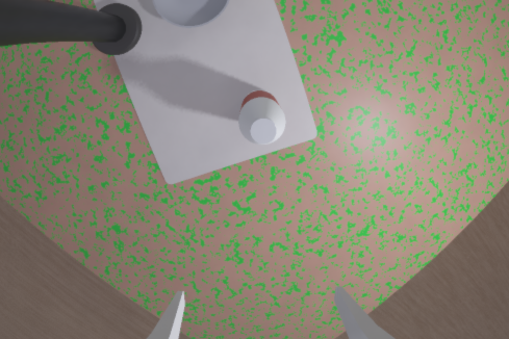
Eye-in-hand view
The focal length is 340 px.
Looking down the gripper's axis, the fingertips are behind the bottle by 27.3 centimeters.
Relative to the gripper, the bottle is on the right.
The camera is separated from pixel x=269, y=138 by 39.1 centimeters.
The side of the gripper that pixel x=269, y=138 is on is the right.
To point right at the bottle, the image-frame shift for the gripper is up.
